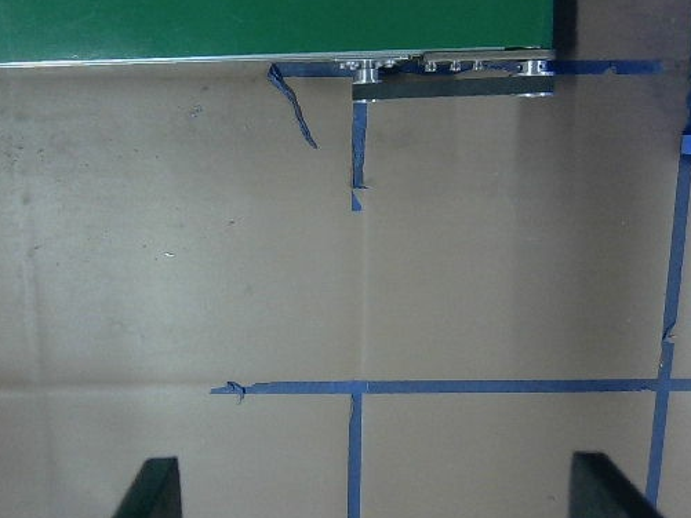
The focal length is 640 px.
1. Tell me the distance between the camera and the surface at (206, 55).
14.8 in
2. Compare the surface at (471, 456) with the surface at (437, 0): which one is closer to the camera?
The surface at (437, 0)
3. camera to the surface at (293, 95) distance pls
17.8 in
4. Estimate depth: the surface at (348, 185).
18.4 in
5. distance camera the surface at (295, 342)
19.4 in
6. From the camera's point of view, is the surface at (84, 244) more than 30 in away?
Nope
